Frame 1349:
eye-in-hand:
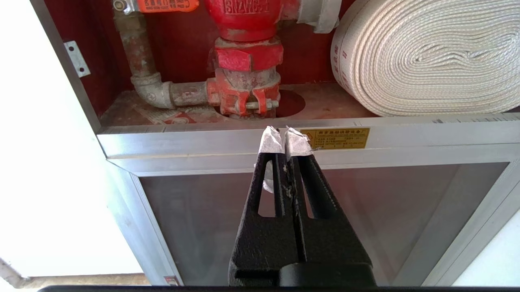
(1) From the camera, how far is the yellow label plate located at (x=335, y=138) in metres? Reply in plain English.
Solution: It's about 0.355 meters away.
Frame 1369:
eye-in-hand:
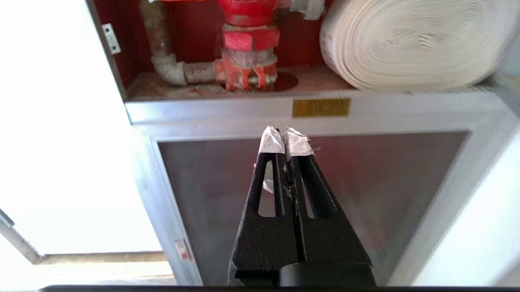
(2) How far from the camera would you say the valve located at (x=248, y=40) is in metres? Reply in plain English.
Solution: Roughly 0.404 meters.
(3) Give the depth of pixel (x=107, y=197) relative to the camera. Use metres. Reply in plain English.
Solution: It's 0.864 meters away.
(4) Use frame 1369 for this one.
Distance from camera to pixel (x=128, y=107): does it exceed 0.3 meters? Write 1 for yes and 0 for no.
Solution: 1
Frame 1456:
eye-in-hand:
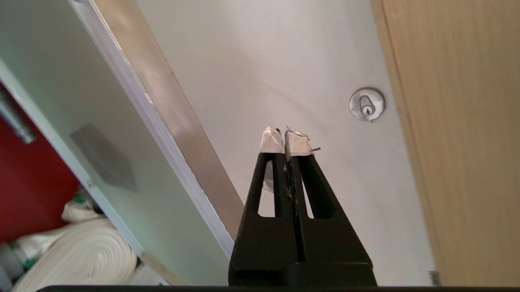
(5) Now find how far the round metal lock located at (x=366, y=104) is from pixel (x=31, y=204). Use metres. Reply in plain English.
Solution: It comes to 0.811 meters.
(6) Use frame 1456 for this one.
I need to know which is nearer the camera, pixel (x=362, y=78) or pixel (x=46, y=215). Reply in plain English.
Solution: Pixel (x=362, y=78) is nearer the lens.
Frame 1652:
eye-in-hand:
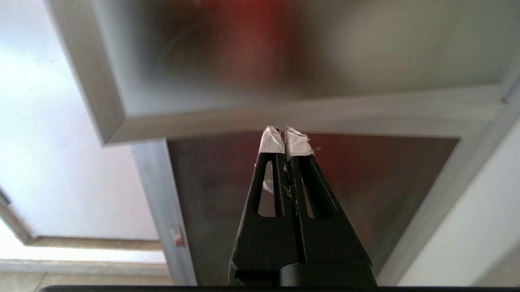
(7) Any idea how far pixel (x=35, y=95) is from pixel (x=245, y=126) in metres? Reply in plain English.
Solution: 0.683 meters or so.
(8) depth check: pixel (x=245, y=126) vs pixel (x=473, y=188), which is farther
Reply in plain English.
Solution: The more distant is pixel (x=473, y=188).
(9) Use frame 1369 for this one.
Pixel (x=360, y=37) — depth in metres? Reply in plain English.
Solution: The camera is 0.400 meters from pixel (x=360, y=37).
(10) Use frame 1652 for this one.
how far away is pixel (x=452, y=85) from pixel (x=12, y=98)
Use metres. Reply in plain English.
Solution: Roughly 1.014 meters.
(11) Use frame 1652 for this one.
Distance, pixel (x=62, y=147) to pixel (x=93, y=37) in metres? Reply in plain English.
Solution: Looks like 0.716 meters.
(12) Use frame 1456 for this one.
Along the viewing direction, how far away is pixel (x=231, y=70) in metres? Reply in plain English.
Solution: Approximately 0.428 meters.
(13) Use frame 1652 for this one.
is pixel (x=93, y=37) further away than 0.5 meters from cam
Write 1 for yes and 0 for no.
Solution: 0
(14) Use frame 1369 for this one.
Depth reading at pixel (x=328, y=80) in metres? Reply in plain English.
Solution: It's 0.492 meters away.
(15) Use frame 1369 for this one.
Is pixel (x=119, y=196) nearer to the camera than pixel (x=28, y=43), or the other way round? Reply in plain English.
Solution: Pixel (x=28, y=43) is nearer the lens.
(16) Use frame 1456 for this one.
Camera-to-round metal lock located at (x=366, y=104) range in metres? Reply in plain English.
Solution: Depth: 0.366 meters.
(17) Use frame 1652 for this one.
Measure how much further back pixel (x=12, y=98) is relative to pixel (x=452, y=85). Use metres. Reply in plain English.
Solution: About 0.265 meters.
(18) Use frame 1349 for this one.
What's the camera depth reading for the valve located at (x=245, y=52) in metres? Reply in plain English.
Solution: The valve located at (x=245, y=52) sits about 0.332 meters away.
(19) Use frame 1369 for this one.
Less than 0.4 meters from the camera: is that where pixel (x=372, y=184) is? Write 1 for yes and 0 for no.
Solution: 0
